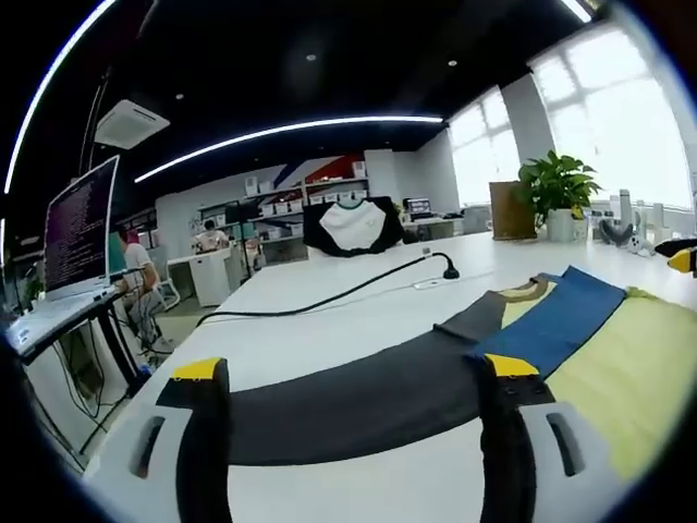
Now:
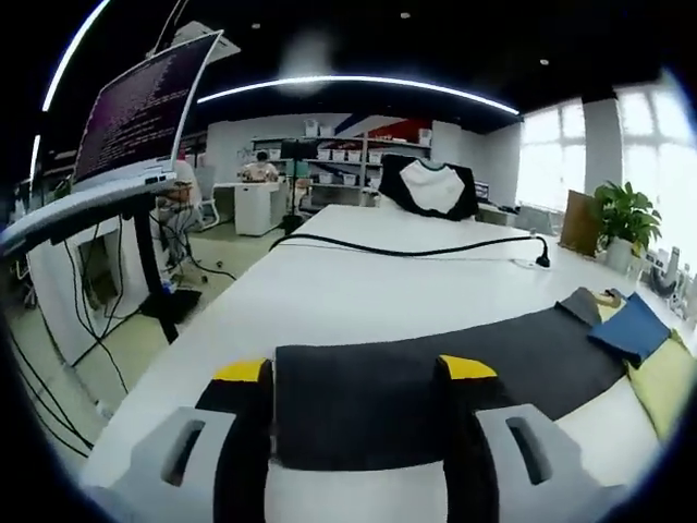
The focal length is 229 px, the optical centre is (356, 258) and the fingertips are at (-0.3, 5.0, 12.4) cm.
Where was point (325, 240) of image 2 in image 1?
[235, 314]
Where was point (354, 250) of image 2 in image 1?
[258, 317]
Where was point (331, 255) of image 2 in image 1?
[244, 326]
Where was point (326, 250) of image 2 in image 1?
[237, 322]
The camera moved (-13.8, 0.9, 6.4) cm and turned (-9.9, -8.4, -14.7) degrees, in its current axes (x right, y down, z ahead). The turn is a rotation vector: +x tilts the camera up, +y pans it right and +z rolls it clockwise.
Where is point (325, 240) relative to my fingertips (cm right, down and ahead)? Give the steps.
Same point in image 1: (235, 314)
Lens distortion: too large to triangulate
Depth by eye: about 36.5 cm
Right of the camera: about -5.1 cm
Down from the camera: about -2.9 cm
Offset = (right, down, depth) - fingertips = (-5.1, -2.9, 36.5) - (-0.3, 5.0, 12.4) = (-4.8, -7.9, 24.1) cm
Between the fingers? no
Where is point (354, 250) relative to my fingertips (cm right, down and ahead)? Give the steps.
Same point in image 1: (258, 317)
Lens distortion: too large to triangulate
Depth by eye: about 36.4 cm
Right of the camera: about -0.4 cm
Down from the camera: about -1.4 cm
Offset = (right, down, depth) - fingertips = (-0.4, -1.4, 36.4) - (-0.3, 5.0, 12.4) = (-0.1, -6.4, 24.0) cm
Between the fingers? no
